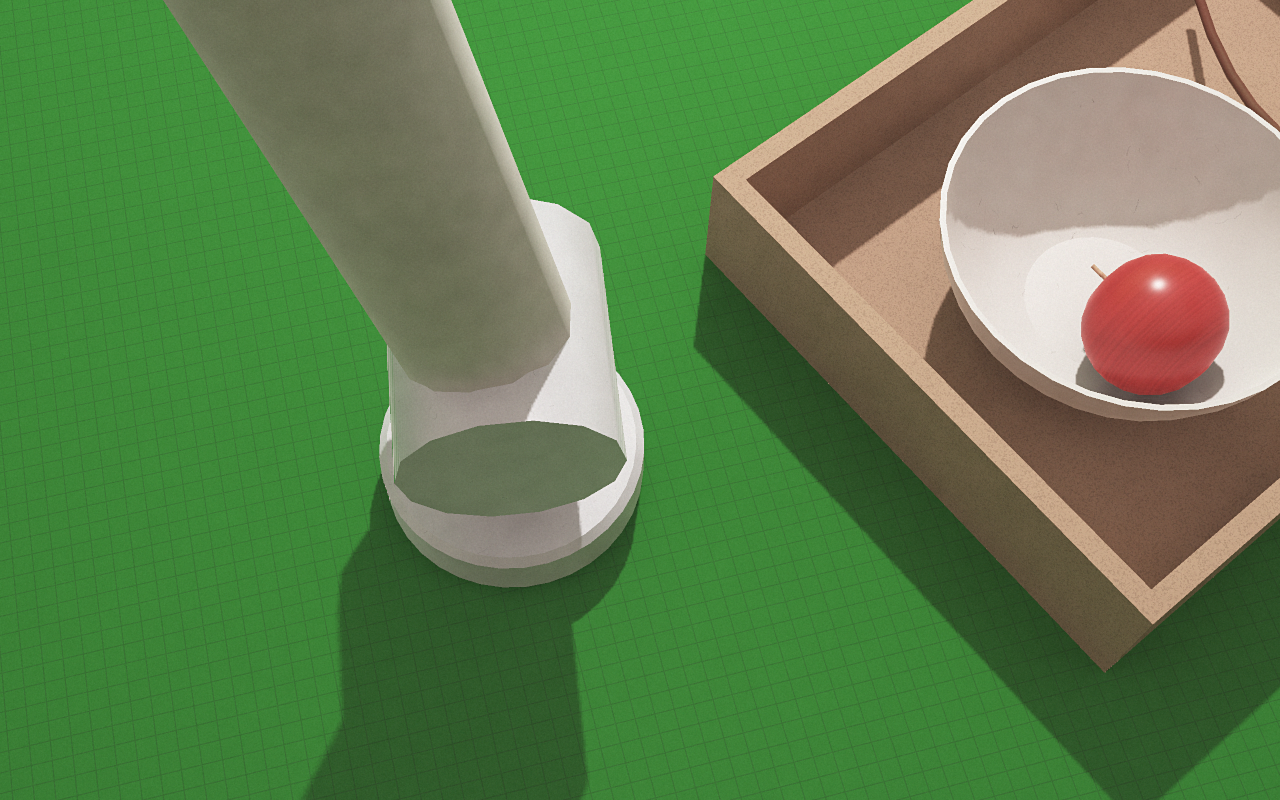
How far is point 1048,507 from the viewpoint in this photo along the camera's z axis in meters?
0.718

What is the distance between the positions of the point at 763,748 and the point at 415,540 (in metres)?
0.194

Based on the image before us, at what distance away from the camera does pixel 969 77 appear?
0.894 metres

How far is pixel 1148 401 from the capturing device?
802mm

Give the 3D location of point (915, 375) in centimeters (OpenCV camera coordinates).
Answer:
(13.0, -1.2, 74.6)

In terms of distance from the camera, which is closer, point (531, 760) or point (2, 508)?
point (531, 760)

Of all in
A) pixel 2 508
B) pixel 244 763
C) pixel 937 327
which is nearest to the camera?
pixel 244 763

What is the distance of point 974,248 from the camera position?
0.834m

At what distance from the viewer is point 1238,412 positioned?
2.695 ft

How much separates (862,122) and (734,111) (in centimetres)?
9.3

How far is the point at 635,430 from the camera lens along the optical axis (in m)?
0.775

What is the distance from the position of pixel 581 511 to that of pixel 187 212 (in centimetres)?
29.2

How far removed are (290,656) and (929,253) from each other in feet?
1.303

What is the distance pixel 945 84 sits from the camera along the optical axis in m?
0.878

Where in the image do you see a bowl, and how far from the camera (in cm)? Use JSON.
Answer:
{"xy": [1109, 207], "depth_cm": 86.4}

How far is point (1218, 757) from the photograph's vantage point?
2.444 ft

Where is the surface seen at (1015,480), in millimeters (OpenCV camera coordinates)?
(172, 37, 724)

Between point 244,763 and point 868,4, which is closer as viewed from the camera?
point 244,763
